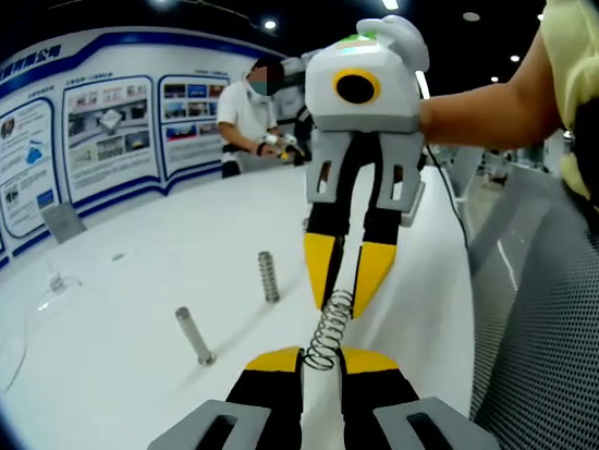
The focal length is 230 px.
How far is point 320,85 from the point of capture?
12.1 cm

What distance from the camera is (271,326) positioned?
0.682 feet

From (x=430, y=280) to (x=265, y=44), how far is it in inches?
142.62

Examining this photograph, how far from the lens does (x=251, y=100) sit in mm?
1269

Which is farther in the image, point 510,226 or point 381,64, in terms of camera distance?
point 510,226

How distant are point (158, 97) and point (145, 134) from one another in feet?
1.298

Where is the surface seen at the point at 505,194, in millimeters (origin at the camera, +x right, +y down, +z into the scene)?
(317, -54, 249)

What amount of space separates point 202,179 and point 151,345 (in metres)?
2.435

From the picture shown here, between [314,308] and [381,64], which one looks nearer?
[381,64]

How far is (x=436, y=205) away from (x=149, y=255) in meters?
0.679

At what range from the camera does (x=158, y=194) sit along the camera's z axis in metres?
1.950

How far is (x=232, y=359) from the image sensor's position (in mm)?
171

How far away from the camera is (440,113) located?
195 millimetres

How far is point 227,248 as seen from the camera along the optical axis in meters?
0.383

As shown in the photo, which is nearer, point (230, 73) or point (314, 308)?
point (314, 308)

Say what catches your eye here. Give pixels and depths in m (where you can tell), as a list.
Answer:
- bare pin (192,335): 0.150 m
- spring (331,325)

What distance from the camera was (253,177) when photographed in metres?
1.205

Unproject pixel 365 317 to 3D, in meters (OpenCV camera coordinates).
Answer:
(0.064, 0.090, 0.206)
